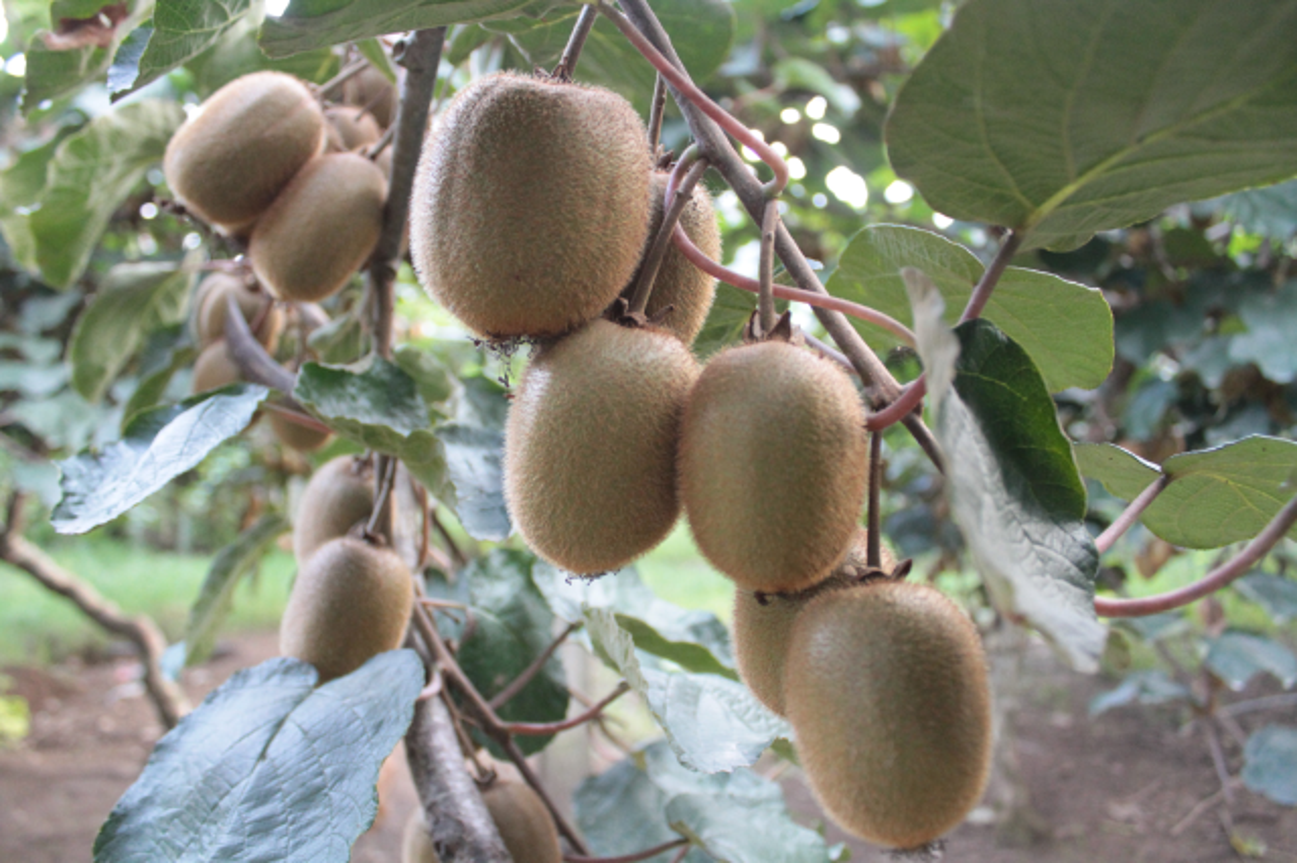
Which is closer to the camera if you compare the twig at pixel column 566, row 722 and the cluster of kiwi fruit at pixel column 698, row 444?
The cluster of kiwi fruit, I think.
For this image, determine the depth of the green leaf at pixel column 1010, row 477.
10.3 in, roughly.
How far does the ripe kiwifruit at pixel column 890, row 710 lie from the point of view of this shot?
About 10.0 in.
